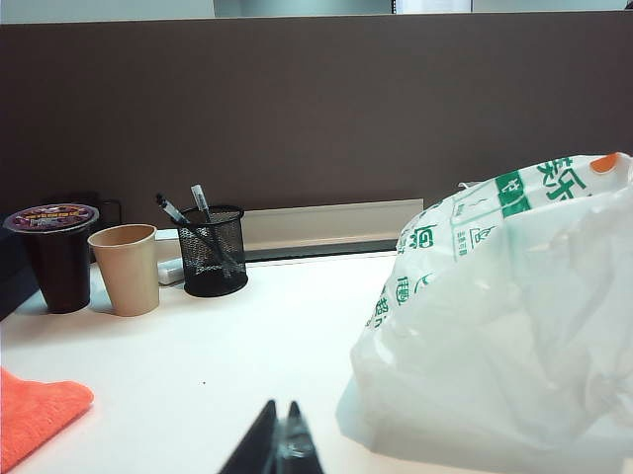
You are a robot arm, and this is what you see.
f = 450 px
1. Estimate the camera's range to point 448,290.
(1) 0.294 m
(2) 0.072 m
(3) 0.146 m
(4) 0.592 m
1
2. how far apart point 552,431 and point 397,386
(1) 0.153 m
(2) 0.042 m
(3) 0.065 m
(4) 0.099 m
4
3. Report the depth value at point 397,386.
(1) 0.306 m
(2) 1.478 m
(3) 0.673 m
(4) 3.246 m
1
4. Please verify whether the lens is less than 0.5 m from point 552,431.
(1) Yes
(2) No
1
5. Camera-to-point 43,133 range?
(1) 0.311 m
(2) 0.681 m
2
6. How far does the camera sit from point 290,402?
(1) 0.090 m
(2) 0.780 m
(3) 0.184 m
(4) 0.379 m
4
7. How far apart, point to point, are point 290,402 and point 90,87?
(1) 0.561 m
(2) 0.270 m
1
